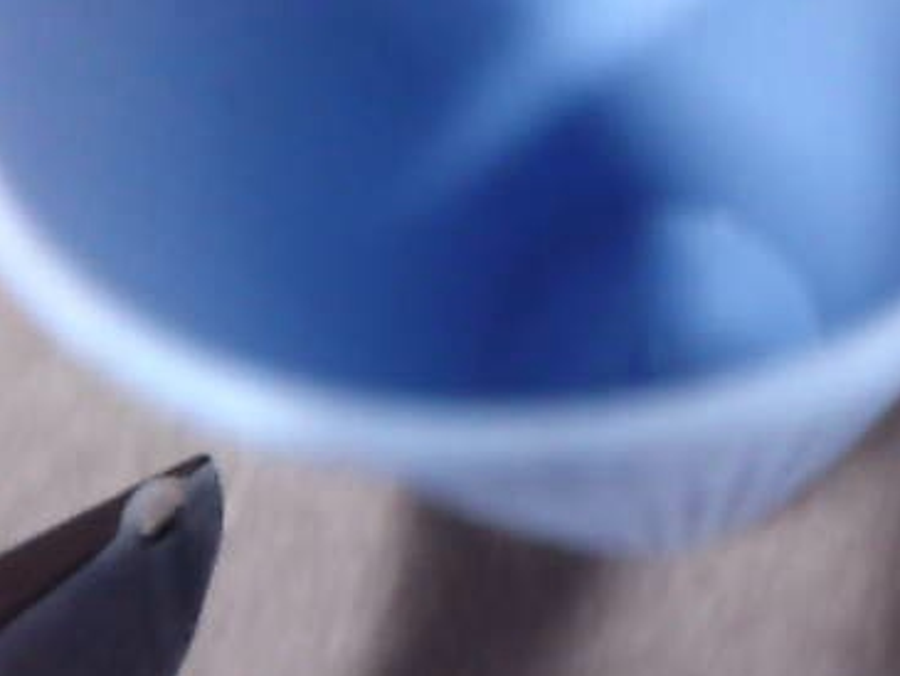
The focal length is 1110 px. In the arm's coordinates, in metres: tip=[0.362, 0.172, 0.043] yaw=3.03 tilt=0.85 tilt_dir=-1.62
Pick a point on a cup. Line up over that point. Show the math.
Cup: at (521, 99)
Going straight down, the gripper lands at: (620, 543)
Offset right in the image ≈ -0.010 m
Offset up in the image ≈ 0.048 m
Image right, in the arm's axes = (cos(yaw), sin(yaw)) = (cos(3.03), sin(3.03)) = (-0.994, 0.111)
Image up, in the arm's axes = (-sin(yaw), cos(yaw)) = (-0.111, -0.994)
Move = offset right * image right + offset up * image up = -0.010 * (-0.994, 0.111) + 0.048 * (-0.111, -0.994) = (0.005, -0.049) m
New position = tip + move = (0.362, 0.172) + (0.005, -0.049) = (0.367, 0.123) m
Distance to move = sqrt(0.005^2 + (-0.049)^2) = 0.049 m
Lined up to begin with (within 0.02 m)? 0.049 >= 0.02, so no
